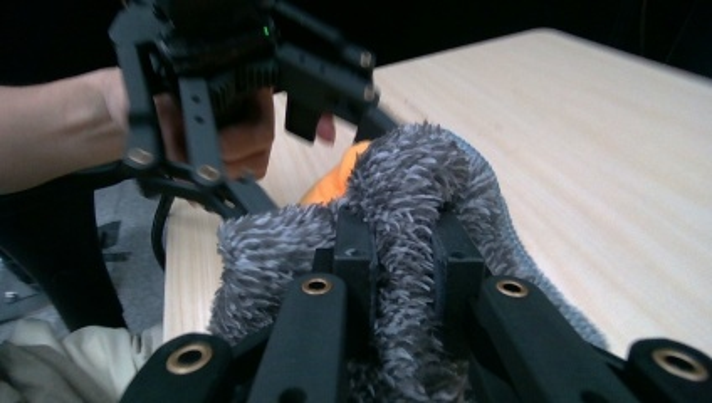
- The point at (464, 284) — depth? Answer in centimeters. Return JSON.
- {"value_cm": 7.3}
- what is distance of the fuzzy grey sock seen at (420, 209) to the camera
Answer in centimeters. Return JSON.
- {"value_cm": 8.4}
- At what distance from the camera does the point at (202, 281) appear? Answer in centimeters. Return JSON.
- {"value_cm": 27.1}
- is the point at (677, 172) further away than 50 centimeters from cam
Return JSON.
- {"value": false}
